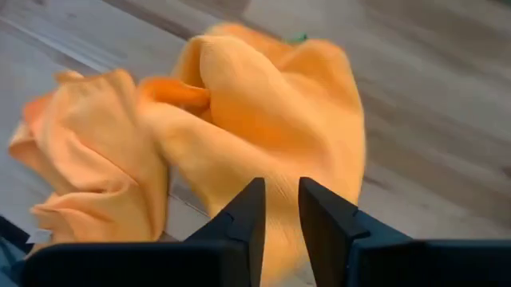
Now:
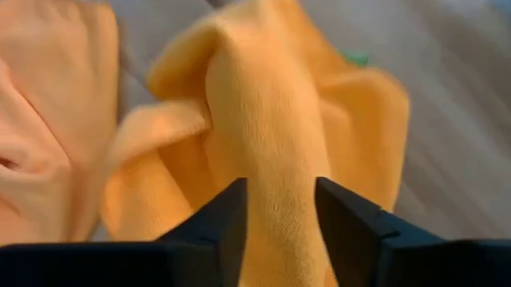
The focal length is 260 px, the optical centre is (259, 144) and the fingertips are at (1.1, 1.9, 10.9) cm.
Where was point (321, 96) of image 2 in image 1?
[281, 71]
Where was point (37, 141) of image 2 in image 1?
[111, 174]
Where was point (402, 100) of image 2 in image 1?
[340, 53]
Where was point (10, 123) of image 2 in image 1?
[91, 168]
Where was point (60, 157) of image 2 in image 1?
[129, 179]
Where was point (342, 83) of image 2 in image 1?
[292, 58]
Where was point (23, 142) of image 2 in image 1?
[103, 176]
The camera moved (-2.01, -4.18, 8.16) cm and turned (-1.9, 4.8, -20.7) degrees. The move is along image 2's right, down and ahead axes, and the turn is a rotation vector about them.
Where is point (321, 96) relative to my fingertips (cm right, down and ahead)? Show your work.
In image 1: (281, 71)
Lens distortion: small
Without the rotation = (281, 71) rotated by (1.9, -4.8, 20.7) degrees = (286, 71)
Shift in x = 286 - 321 = -35 px
Pixels from centre = 286 - 259 = 27 px
Depth = (focal length * move right - pixels from centre * move ahead) / shift = (260 * (-2.01) - 27 * 8.16) / (-35) = (-522.6 - 220.32) / (-35) = -742.92 / (-35) = 21.2 cm
Right of the camera = (x - centre x) * depth / focal length = (321 - 259) * 21.2 / 260 = 5.1 cm
Down from the camera = (y - centre y) * depth / focal length = (96 - 144) * 21.2 / 260 = -3.9 cm
From the fingertips = (right, down, depth) - fingertips = (5.1, -3.9, 21.2) - (1.1, 1.9, 10.9) = (4.0, -5.8, 10.3) cm
Between the fingers? no
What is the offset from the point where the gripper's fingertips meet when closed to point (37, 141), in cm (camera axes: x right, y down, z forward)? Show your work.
In image 1: (111, 174)
Lens distortion: small
Without the rotation = (111, 174) rotated by (1.9, -4.8, 20.7) degrees = (81, 106)
Shift in x = 81 - 37 = 44 px
Pixels from centre = 81 - 259 = -178 px
Depth = (focal length * move right - pixels from centre * move ahead) / shift = (260 * (-2.01) - (-178) * 8.16) / 44 = (-522.6 - (-1452.48)) / 44 = 929.88 / 44 = 21.1 cm
Right of the camera ≈ -18.3 cm
Down from the camera ≈ -0.2 cm
From the fingertips = (right, down, depth) - fingertips = (-18.3, -0.2, 21.1) - (1.1, 1.9, 10.9) = (-19.4, -2.1, 10.2) cm
Between the fingers? no
